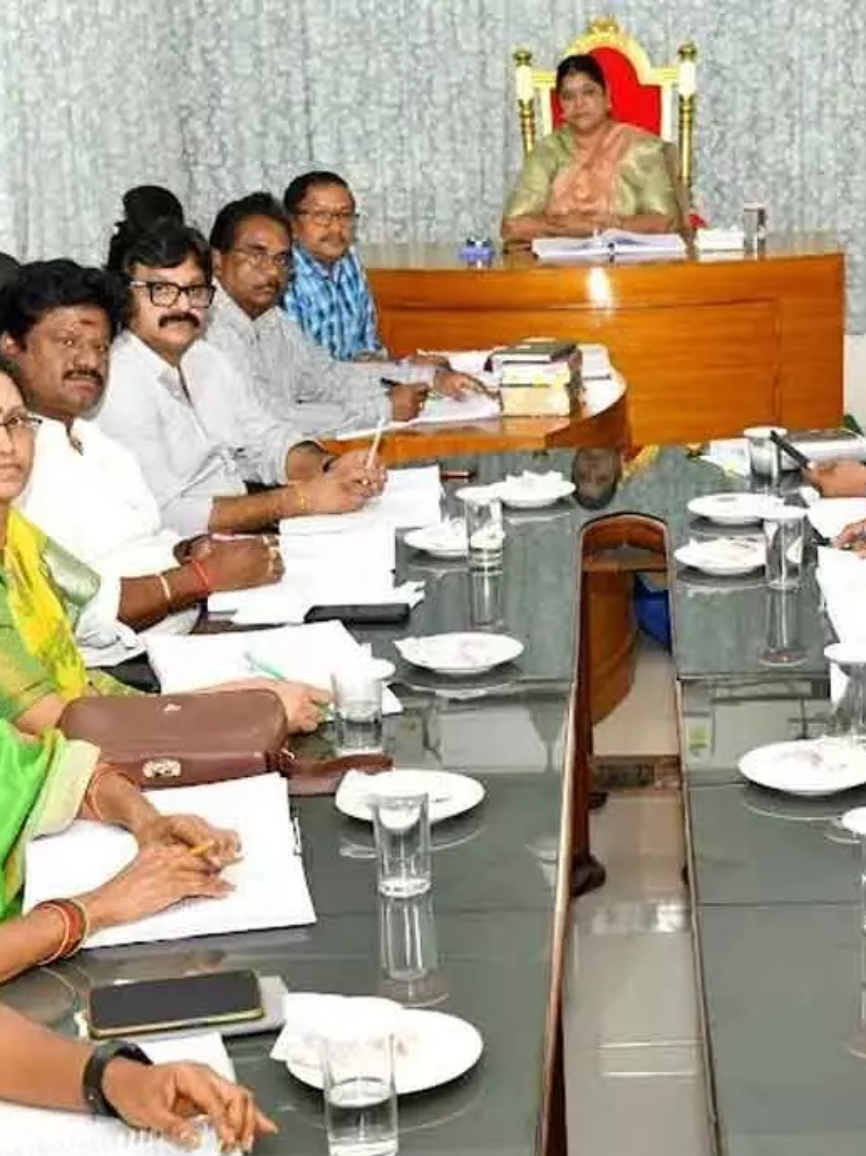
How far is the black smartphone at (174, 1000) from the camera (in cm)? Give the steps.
Opposite edges: (84, 1015), (263, 996)
Real size parallel to the image plane ≈ 15.5 cm
Size in the image = √((263 − 84)² + (1015 − 996)²) = 180 px
Focal length ≈ 2080 px
Depth = focal length × real size ÷ size in the image = 2080 × 15.5 ÷ 180 = 179.1 cm
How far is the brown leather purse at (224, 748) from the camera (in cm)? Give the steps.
Opposite edges: (86, 742), (385, 754)
Real size parallel to the image plane ≈ 34.3 cm
Size in the image = √((385 − 86)² + (754 − 742)²) = 299 px
Depth = focal length × real size ÷ size in the image = 2080 × 34.3 ÷ 299 = 238.6 cm
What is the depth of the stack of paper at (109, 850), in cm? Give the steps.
Opposite edges: (24, 888), (300, 848)
Real size parallel to the image plane ≈ 28.8 cm
Size in the image = √((300 − 24)² + (888 − 848)²) = 279 px
Depth = focal length × real size ÷ size in the image = 2080 × 28.8 ÷ 279 = 214.7 cm
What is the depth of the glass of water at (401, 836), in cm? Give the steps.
Opposite edges: (391, 772), (404, 900)
Real size parallel to the image plane ≈ 12.4 cm
Size in the image = √((404 − 391)² + (900 − 772)²) = 129 px
Depth = focal length × real size ÷ size in the image = 2080 × 12.4 ÷ 129 = 199.9 cm
